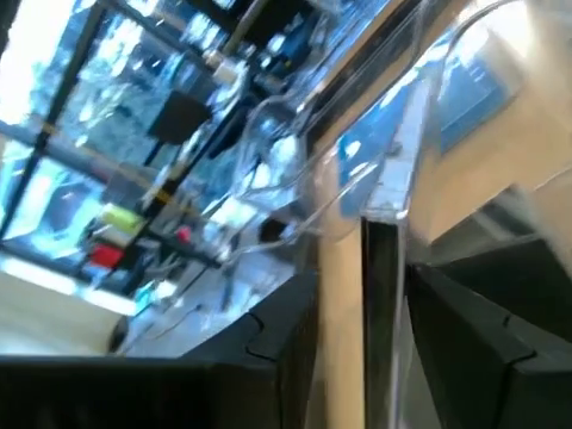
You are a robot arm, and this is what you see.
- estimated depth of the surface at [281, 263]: 0.43 m.
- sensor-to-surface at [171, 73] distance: 3.00 m.
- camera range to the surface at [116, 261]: 2.35 m.
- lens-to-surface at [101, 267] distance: 2.40 m.
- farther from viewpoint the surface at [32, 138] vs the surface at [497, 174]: The surface at [32, 138].
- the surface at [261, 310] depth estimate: 0.08 m.
